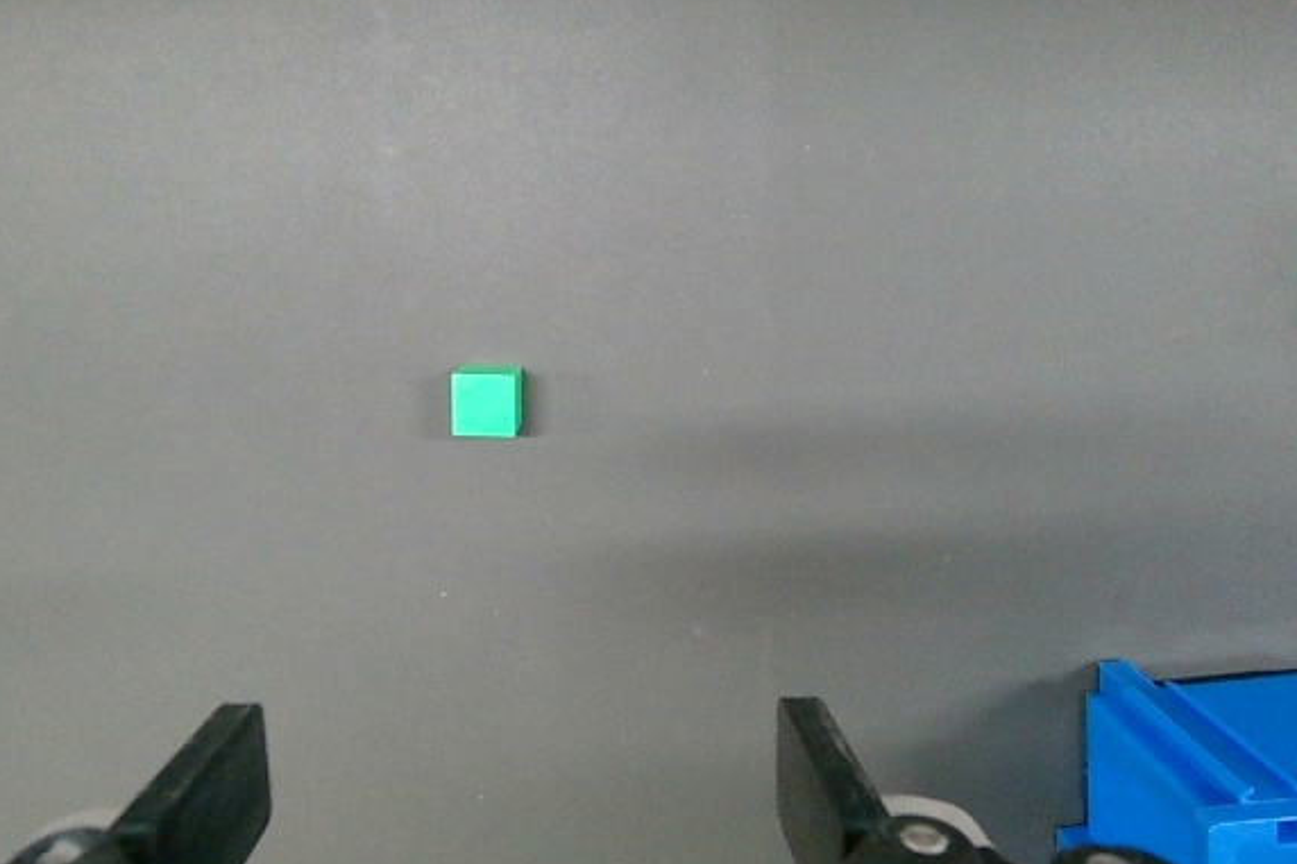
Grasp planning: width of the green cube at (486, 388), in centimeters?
About 3.8 centimeters, judging by the image.
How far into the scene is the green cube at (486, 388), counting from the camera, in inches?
Somewhere near 19.0 inches.
